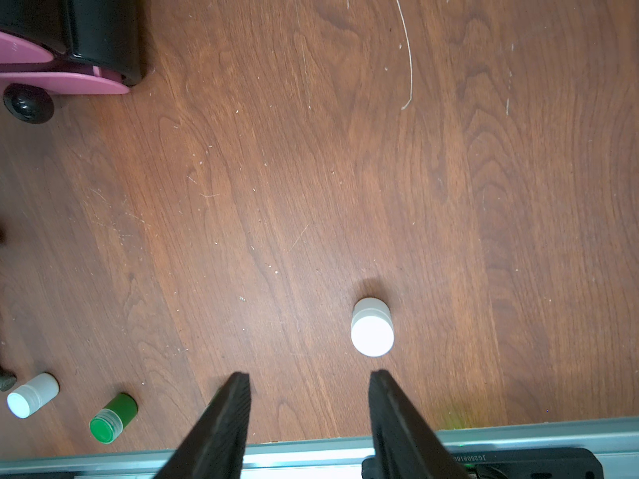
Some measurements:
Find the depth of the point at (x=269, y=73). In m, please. 0.212 m.
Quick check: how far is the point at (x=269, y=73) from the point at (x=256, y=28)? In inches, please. 1.2 in.
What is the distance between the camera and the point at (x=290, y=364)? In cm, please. 27.0 cm.
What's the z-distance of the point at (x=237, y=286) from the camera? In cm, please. 26.1 cm.
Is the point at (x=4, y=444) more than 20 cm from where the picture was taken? Yes.
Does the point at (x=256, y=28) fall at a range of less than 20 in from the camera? Yes.
